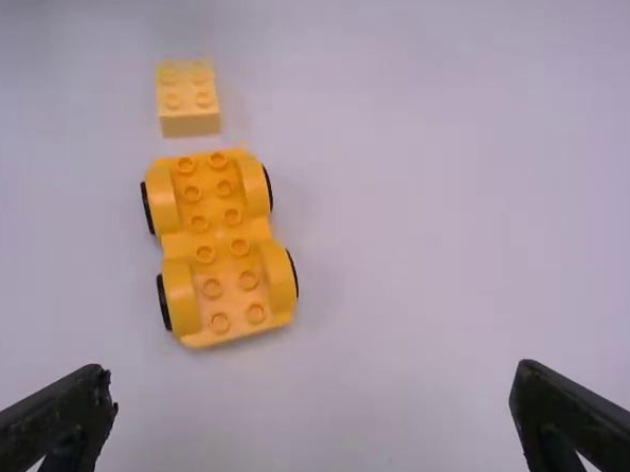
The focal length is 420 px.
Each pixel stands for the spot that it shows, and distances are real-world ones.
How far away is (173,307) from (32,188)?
108 mm

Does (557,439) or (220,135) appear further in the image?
(220,135)

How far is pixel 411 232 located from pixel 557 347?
105mm

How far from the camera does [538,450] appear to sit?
0.085m

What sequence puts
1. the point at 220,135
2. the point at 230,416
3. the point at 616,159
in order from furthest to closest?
1. the point at 616,159
2. the point at 220,135
3. the point at 230,416

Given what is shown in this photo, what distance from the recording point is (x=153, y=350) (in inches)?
7.56

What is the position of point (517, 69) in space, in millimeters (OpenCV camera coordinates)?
(157, -129, 321)

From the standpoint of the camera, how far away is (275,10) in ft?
0.960

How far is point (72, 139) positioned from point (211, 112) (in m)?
0.078

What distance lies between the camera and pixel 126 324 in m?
0.194

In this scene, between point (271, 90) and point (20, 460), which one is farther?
point (271, 90)

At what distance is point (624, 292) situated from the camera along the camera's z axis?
261 millimetres

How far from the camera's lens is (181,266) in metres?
0.180

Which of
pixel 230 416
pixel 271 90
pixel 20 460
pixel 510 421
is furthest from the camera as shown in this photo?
pixel 271 90

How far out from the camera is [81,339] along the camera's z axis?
187mm

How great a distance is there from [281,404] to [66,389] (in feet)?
0.427

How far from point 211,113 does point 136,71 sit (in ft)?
0.215

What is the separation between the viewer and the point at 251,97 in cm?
25.9

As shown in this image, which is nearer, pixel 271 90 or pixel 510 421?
pixel 510 421

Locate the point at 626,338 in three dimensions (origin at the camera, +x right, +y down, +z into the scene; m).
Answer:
(0.186, 0.061, 0.248)

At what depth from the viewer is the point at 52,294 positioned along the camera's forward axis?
0.192m

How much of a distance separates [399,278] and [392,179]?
64 mm

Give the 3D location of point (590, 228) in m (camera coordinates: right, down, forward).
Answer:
(0.182, -0.005, 0.276)
